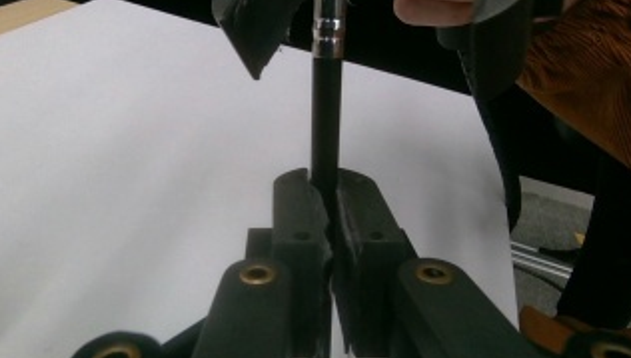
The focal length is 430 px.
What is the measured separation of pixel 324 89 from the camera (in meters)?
0.093

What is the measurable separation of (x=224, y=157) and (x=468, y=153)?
0.220 metres

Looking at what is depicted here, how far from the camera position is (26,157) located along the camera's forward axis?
0.279 m

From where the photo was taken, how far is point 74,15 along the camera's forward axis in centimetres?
46.6

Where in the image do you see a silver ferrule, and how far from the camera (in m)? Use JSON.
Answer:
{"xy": [330, 9], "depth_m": 0.088}

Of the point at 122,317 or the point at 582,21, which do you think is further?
the point at 582,21

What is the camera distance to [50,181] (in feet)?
0.874

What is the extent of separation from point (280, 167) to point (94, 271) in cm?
15.2

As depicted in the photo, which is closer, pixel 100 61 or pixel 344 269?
pixel 344 269

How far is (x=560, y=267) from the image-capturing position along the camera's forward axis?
1287 millimetres

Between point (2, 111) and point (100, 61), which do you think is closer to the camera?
point (2, 111)

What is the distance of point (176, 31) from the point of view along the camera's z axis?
0.484 meters

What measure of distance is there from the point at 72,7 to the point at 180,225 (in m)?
0.428

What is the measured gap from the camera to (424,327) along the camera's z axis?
0.206 ft

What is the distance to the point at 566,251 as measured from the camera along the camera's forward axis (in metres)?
1.353

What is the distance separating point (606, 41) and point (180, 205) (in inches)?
10.26

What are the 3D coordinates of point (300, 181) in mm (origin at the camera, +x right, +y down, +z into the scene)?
(-4, 0, 101)

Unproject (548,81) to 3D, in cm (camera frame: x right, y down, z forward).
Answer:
(13.4, -5.7, 26.2)
